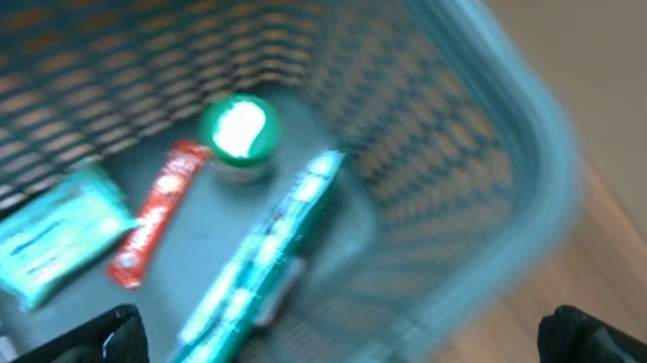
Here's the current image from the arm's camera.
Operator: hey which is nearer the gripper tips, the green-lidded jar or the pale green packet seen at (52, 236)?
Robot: the green-lidded jar
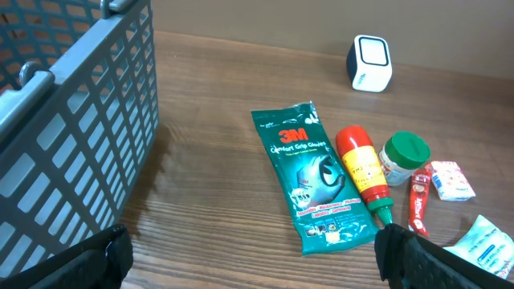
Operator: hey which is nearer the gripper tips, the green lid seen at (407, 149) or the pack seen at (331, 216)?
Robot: the pack
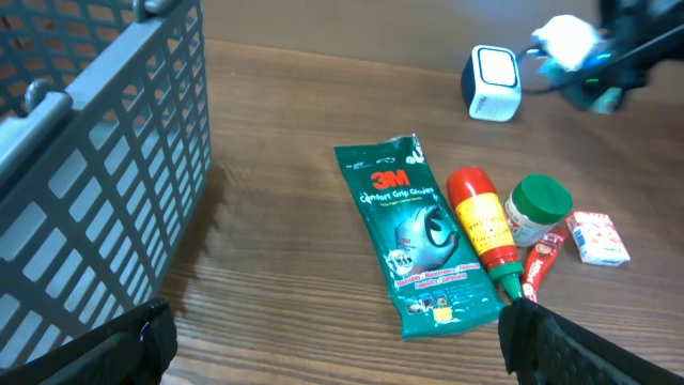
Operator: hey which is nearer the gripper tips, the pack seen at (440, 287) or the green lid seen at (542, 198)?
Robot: the pack
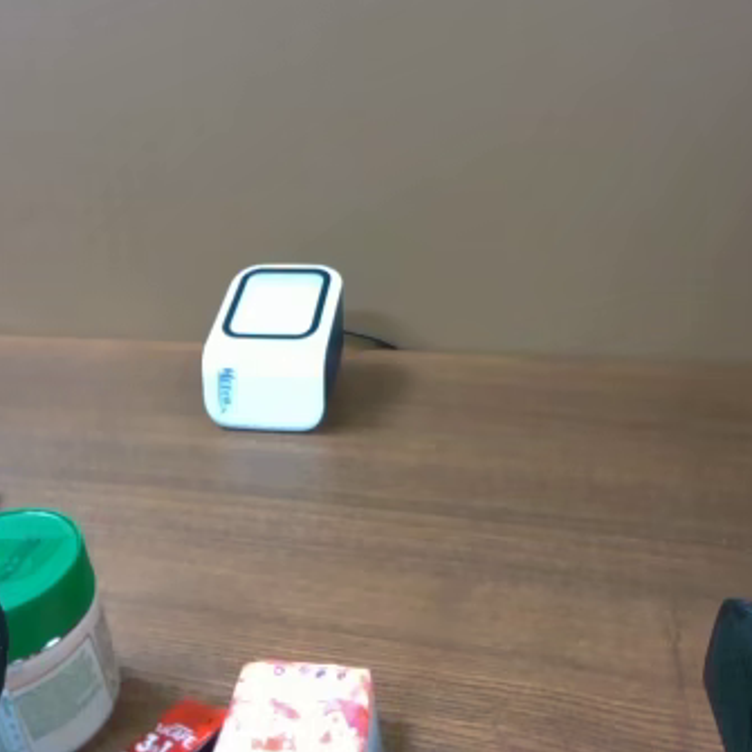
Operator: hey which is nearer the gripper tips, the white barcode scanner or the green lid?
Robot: the green lid
